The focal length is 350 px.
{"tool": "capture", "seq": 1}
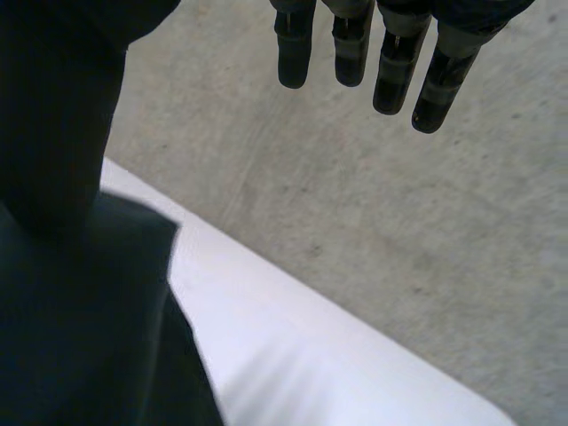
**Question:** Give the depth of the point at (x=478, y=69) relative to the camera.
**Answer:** In camera coordinates, the point at (x=478, y=69) has a depth of 22.9 inches.

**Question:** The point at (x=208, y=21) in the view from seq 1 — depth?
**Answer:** The distance between the lens and the point at (x=208, y=21) in the view from seq 1 is 29.7 inches.

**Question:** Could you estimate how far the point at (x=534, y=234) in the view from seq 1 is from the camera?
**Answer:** The scene depth at the point at (x=534, y=234) in the view from seq 1 is 22.5 inches.

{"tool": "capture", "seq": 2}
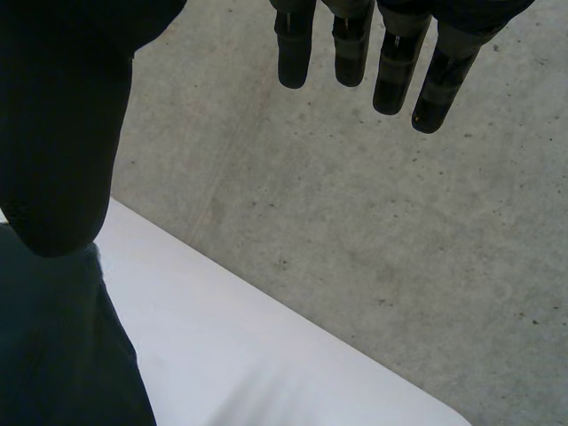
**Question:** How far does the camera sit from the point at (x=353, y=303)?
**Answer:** From the lens, the point at (x=353, y=303) is about 26.8 inches away.

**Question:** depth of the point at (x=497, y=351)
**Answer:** The depth of the point at (x=497, y=351) is 24.1 inches.

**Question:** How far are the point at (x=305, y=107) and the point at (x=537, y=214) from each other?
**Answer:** The distance from the point at (x=305, y=107) to the point at (x=537, y=214) is 17.8 inches.

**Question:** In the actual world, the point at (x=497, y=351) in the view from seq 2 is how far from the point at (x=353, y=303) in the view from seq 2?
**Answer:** Between the point at (x=497, y=351) in the view from seq 2 and the point at (x=353, y=303) in the view from seq 2, the distance is 10.2 inches.

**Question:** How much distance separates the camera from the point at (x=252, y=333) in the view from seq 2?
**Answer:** Relative to the camera, the point at (x=252, y=333) in the view from seq 2 sits at a depth of 21.6 inches.

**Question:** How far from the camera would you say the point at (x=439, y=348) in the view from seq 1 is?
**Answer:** From where the picture was taken, the point at (x=439, y=348) in the view from seq 1 is about 25.0 inches away.

